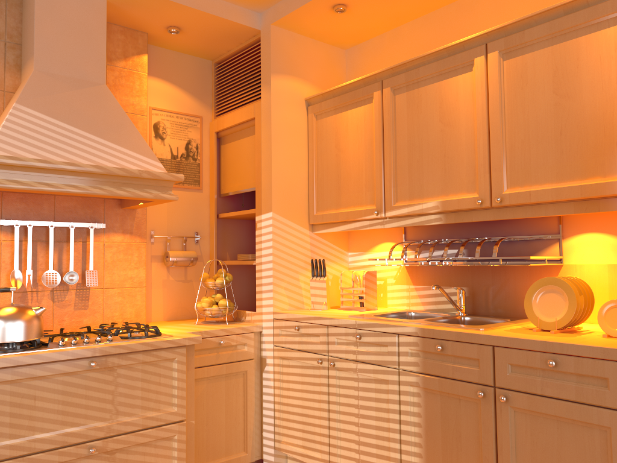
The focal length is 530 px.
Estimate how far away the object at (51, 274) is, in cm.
272.4
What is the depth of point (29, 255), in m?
2.660
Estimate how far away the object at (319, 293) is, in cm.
308.3
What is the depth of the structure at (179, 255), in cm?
333.1
